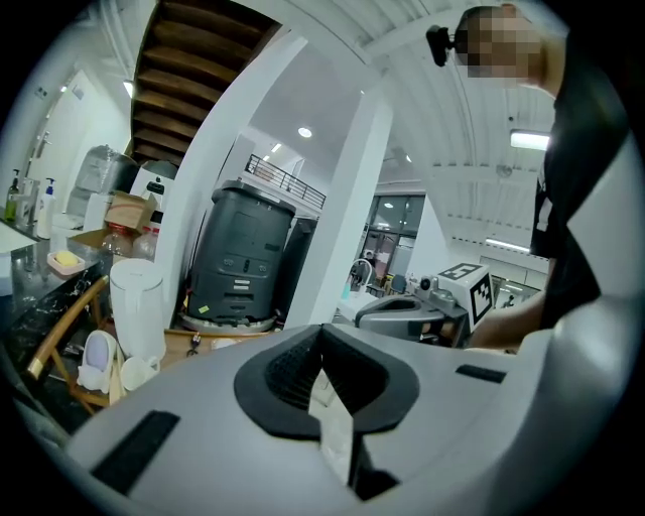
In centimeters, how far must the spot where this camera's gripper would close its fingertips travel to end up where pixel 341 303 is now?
95.3

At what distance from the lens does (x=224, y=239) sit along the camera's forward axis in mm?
797

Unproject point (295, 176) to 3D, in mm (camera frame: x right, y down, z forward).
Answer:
(-986, -3111, 5661)

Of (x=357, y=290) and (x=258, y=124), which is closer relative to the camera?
(x=357, y=290)

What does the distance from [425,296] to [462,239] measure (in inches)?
233.55

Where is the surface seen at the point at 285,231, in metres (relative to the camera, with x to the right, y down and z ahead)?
(-0.252, -0.168, 1.080)

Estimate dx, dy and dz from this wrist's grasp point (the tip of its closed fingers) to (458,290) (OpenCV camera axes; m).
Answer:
(0.172, -0.006, 0.046)

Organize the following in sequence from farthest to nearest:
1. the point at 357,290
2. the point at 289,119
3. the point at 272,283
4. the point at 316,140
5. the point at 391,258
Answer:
the point at 391,258, the point at 316,140, the point at 289,119, the point at 357,290, the point at 272,283

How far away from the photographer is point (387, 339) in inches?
3.07

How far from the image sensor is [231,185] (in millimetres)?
742

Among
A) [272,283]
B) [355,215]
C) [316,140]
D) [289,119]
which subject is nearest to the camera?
[355,215]

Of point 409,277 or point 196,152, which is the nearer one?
point 196,152

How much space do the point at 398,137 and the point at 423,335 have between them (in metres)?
2.203

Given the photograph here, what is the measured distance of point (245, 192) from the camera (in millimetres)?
811

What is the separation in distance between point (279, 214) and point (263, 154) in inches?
219.83

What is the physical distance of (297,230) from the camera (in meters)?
1.373

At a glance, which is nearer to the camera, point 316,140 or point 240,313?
point 240,313

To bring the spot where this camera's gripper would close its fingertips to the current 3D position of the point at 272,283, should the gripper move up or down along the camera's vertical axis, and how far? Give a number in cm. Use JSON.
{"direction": "down", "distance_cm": 16.5}

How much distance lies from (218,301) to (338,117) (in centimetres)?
495.8

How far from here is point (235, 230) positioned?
32.44 inches

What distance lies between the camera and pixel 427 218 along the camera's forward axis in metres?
4.897

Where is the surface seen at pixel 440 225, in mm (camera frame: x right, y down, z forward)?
(3304, -799, 3490)

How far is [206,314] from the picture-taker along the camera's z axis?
789mm

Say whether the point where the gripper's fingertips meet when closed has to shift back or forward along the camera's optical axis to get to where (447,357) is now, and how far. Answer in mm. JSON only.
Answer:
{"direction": "back", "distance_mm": 61}

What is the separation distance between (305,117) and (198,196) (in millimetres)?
4608

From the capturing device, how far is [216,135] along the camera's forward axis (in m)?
0.542

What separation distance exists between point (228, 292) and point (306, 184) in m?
5.904
